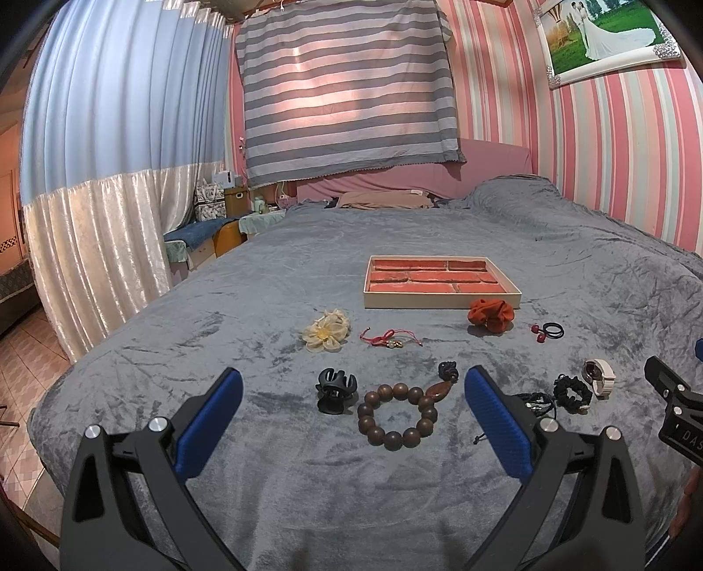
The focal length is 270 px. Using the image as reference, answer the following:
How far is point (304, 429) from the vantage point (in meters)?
0.275

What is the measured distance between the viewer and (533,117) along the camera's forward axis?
156.9 cm

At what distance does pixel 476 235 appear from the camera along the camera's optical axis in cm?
105.0

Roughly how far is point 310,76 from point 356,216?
136.7cm

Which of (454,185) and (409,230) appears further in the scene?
(454,185)

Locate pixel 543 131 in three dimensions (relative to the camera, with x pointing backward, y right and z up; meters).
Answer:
(-1.497, 1.534, 1.255)

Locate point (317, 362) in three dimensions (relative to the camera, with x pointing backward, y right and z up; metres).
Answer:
(-0.389, -0.051, -0.110)

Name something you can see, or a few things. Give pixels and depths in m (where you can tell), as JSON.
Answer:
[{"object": "bead bracelet", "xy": [397, 415]}, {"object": "tray", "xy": [441, 301], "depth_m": 0.508}]

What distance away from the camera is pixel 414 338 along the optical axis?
0.429 metres

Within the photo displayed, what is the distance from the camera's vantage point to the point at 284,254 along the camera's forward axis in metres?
0.891

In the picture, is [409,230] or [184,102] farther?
[184,102]

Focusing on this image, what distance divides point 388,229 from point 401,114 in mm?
1251

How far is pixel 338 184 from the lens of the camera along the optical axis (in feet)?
6.694

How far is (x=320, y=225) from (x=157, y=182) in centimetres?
133.7

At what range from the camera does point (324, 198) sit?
6.843 feet

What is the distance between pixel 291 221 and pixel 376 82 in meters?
1.346

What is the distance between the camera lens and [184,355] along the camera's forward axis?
1.291 feet

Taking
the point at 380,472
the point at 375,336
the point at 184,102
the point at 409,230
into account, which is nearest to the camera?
the point at 380,472
